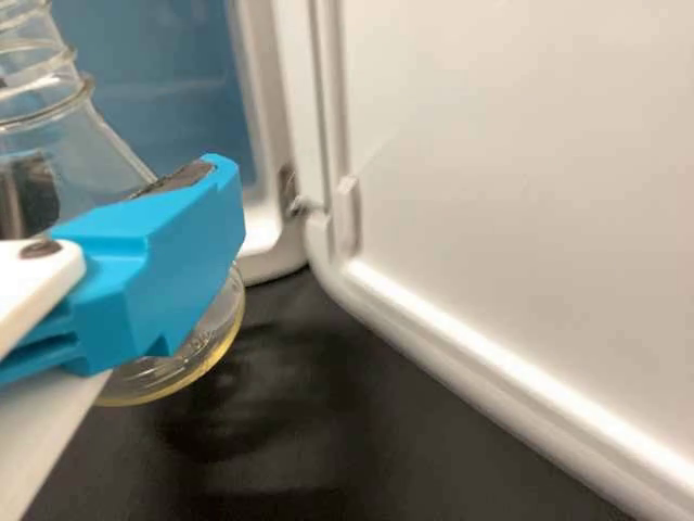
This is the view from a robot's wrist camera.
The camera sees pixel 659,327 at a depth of 14 cm.
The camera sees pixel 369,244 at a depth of 24 cm.
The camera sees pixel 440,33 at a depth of 16 cm.
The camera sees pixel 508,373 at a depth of 19 cm.
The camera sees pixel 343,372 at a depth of 24 cm.
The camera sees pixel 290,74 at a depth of 22 cm.
